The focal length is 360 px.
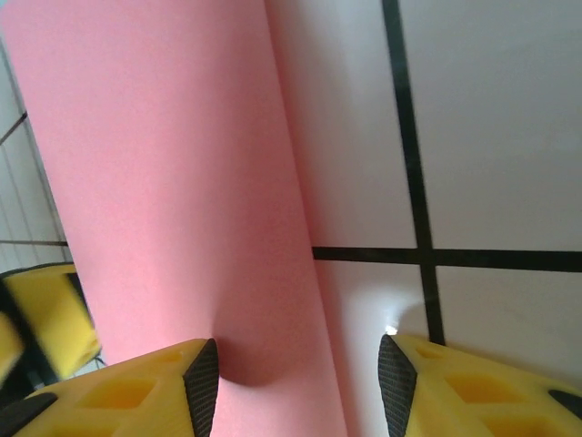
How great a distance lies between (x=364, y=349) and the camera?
0.10m

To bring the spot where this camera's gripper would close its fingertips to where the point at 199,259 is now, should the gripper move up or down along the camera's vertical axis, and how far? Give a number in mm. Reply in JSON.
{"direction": "up", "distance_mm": 24}

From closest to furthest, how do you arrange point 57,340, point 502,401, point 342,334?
point 502,401
point 342,334
point 57,340

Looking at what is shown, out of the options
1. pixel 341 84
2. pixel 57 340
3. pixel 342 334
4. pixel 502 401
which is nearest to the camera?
pixel 502 401

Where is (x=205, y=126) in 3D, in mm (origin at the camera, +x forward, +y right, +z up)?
(91, -22, 24)

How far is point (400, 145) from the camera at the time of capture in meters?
0.08

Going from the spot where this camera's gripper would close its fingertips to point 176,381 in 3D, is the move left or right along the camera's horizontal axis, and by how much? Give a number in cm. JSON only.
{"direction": "left", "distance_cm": 2.4}

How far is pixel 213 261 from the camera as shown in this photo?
0.10m

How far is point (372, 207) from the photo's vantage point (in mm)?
89

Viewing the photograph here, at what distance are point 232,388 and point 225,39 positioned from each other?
99 mm

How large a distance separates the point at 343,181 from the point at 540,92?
0.147 ft

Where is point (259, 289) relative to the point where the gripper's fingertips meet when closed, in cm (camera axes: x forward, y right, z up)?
(0.5, -1.0, 1.6)

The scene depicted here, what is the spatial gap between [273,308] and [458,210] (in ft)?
0.17

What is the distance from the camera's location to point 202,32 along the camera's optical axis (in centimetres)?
8.6

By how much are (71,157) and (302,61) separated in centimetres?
8.9

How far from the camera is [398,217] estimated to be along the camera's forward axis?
0.09 metres

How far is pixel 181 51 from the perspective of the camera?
0.09 meters

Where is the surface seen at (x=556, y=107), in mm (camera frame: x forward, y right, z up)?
(61, 45, 20)

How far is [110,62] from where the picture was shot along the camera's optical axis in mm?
102

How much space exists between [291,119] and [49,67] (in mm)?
86

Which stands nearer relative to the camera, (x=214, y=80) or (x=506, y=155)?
(x=506, y=155)

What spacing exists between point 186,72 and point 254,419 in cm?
10.2

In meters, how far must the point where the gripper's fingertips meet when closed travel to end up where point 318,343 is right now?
0.01

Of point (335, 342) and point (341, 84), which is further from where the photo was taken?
point (335, 342)

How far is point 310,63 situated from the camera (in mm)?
91

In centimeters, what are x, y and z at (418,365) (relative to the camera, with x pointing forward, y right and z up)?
(7.1, 2.6, -2.9)

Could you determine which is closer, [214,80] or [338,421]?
[214,80]
